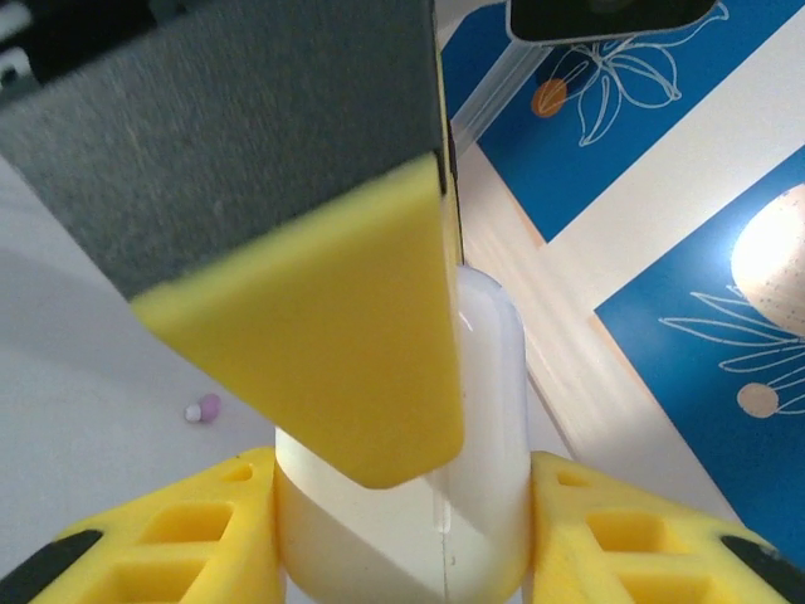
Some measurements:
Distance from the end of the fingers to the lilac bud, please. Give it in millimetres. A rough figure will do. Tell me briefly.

Close to 312 millimeters.

